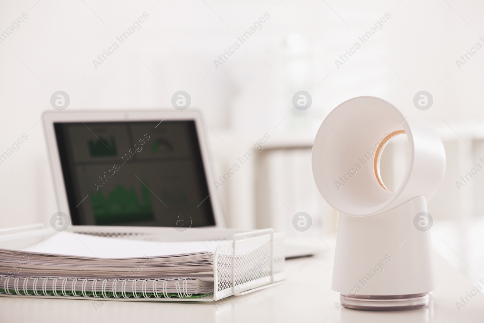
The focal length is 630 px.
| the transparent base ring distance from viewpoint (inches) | 22.6 |
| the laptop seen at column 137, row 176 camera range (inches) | 37.5 |
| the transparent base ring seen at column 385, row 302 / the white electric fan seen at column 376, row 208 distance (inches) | 3.4 |
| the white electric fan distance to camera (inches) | 22.4 |
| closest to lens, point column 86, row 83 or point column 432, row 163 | point column 432, row 163 |
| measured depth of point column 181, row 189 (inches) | 38.2 |
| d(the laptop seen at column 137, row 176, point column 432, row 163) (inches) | 19.8 |
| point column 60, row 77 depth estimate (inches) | 41.9 |
